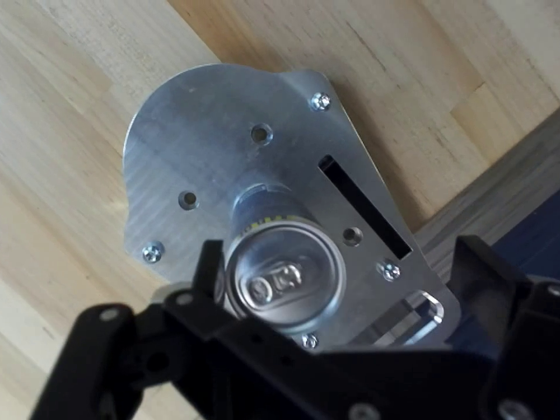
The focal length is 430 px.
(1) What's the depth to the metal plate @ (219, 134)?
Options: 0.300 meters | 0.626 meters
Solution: 0.300 meters
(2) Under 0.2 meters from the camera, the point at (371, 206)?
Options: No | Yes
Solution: No
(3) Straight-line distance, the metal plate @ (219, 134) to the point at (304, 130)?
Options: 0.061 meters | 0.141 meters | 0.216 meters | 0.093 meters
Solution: 0.061 meters
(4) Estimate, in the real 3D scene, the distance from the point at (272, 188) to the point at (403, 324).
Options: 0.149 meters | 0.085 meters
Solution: 0.149 meters
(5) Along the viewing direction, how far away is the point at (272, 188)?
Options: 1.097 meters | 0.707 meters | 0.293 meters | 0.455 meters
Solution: 0.293 meters
